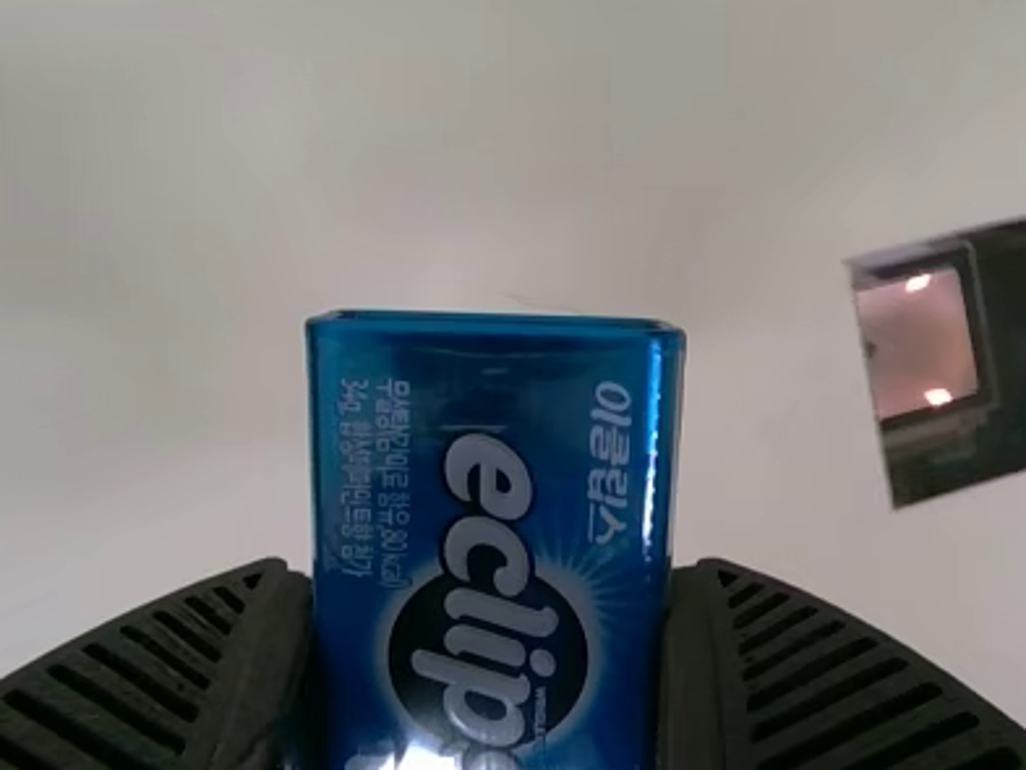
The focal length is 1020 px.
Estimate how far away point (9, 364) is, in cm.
20.9
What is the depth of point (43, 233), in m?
0.206
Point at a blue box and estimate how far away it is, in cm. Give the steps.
Location: (492, 450)
Endpoints: (317, 648), (656, 648)
Size in pixels = 656 - 317 = 339 px
Physical size ~ 3.7 cm
Distance = focal length * physical size / size in pixels = 1020 * 3.7 / 339 = 11.1 cm
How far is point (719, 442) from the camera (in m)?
0.233
